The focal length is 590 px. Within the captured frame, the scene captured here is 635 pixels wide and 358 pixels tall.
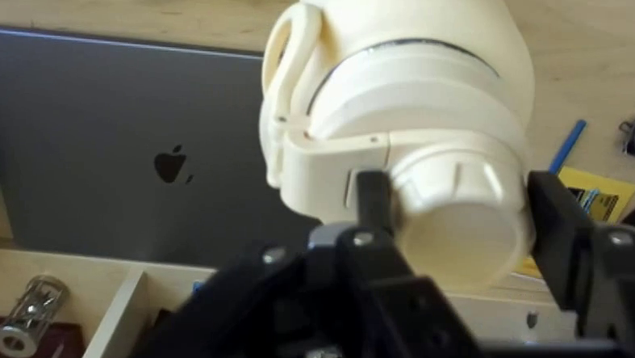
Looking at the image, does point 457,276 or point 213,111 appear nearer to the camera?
point 457,276

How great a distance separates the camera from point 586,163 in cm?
56.0

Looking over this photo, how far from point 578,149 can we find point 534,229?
43.8 cm

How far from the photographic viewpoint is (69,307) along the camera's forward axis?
0.702m

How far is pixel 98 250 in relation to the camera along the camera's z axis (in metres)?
0.651

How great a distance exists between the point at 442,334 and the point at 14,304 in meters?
0.727

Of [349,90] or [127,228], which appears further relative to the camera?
[127,228]

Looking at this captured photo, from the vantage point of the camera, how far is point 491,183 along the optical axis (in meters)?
0.156

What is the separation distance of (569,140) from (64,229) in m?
0.517

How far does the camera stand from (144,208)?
61.3cm

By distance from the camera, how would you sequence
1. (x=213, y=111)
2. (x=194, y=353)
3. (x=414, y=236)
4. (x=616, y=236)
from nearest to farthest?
(x=194, y=353) → (x=616, y=236) → (x=414, y=236) → (x=213, y=111)

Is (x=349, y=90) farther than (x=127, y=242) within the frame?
No

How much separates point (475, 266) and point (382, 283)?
75 mm

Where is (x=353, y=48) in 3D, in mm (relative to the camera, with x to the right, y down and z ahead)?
(11, -41, 185)

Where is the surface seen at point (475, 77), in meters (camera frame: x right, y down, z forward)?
(0.046, -0.030, 0.170)

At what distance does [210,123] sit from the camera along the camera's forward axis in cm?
55.2

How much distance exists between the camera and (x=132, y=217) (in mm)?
622

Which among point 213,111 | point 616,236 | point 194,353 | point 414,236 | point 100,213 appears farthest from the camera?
point 100,213

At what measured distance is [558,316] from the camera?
0.654m

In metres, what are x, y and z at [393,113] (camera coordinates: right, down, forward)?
(0.022, -0.019, 0.167)

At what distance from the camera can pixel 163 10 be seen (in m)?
0.510

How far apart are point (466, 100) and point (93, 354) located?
0.503 meters

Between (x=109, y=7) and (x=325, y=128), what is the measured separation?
40.8 cm
